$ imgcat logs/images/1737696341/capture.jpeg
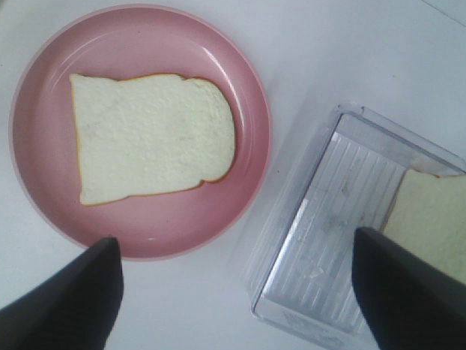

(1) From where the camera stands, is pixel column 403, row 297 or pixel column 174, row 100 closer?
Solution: pixel column 403, row 297
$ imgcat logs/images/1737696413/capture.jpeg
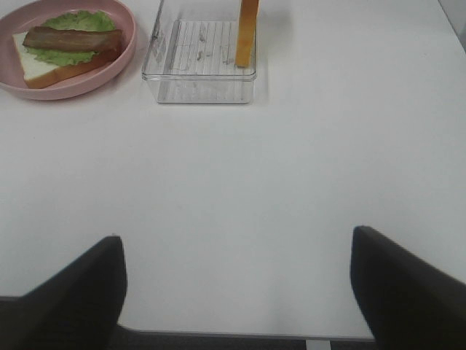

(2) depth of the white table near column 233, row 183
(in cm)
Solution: 38.1cm
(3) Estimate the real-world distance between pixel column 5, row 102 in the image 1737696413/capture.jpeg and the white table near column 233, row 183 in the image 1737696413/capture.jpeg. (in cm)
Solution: 30.9cm
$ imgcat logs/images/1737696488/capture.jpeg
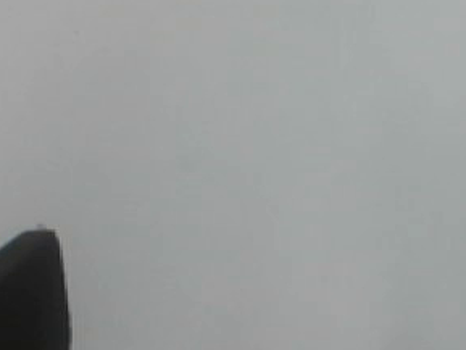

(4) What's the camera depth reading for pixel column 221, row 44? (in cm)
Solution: 40.3cm
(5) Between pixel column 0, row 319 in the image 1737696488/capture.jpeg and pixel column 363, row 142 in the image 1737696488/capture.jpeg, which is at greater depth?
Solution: pixel column 363, row 142 in the image 1737696488/capture.jpeg
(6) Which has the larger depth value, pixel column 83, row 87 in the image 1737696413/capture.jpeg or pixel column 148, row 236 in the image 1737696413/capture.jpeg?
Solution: pixel column 83, row 87 in the image 1737696413/capture.jpeg
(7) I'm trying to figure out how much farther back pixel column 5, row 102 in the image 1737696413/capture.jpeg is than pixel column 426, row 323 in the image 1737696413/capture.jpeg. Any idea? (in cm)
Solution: 37.9cm
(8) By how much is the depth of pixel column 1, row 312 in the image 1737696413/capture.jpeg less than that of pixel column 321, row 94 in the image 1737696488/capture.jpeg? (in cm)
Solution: 30.7cm
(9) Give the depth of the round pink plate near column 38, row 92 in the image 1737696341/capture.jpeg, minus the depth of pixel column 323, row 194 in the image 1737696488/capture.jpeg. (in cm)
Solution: -5.9cm
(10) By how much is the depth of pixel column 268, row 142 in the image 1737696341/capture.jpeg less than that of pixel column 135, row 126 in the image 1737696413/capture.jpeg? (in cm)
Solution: 11.1cm
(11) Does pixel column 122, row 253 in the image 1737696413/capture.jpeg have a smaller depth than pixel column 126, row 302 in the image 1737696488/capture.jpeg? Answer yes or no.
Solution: yes
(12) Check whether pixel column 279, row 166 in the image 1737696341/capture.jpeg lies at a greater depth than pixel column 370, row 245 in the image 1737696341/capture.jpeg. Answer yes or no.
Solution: yes
